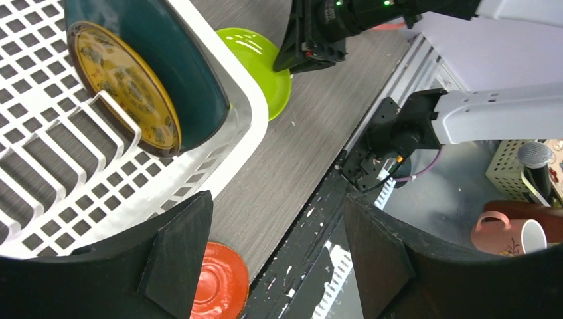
1. Estimate the camera's range to the yellow patterned plate at (126, 86). Answer in a sentence.
The camera is 29.1 centimeters from the yellow patterned plate at (126, 86).
2. Please verify whether the lens is less than 20 centimeters from the spot at pixel (293, 300). Reply YES or NO.
NO.
3. How far does the dark teal plate at (179, 73) lie from the point of view of this shot? Answer in a sentence.
It's about 24.2 centimeters away.
4. hey which is further back, the spot at pixel (434, 179) or the spot at pixel (216, 144)
Answer in a sentence.
The spot at pixel (434, 179) is farther.
5. What's the distance from my viewpoint to the spot at pixel (548, 211)? Answer in a sentence.
The camera is 58.9 centimeters from the spot at pixel (548, 211).
